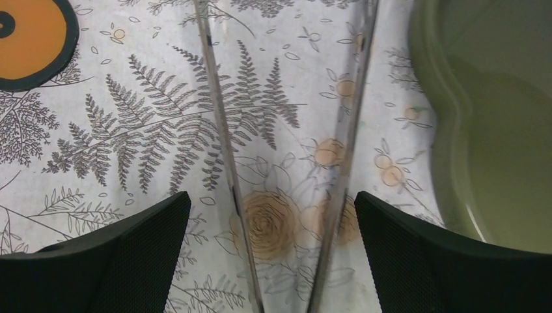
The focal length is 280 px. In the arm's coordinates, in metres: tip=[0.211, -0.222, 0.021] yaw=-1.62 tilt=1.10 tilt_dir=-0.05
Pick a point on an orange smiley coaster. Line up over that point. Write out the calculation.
Orange smiley coaster: pixel (39, 24)
Going straight down, the gripper lands at: (273, 197)
Gap right in the picture: about -0.159 m
Gap up in the picture: about 0.115 m
Picture right, in the arm's axes = (cos(yaw), sin(yaw)) = (cos(-1.62), sin(-1.62)) = (-0.049, -0.999)
Picture up, in the arm's axes = (-sin(yaw), cos(yaw)) = (0.999, -0.049)
Move = gap right * picture right + gap up * picture up = -0.159 * (-0.049, -0.999) + 0.115 * (0.999, -0.049) = (0.123, 0.153) m
New position = tip + move = (0.211, -0.222) + (0.123, 0.153) = (0.334, -0.069) m
Length of the move = sqrt(0.123^2 + 0.153^2) = 0.196 m
Lined up before the move (within 0.02 m)? 0.196 >= 0.02, so no
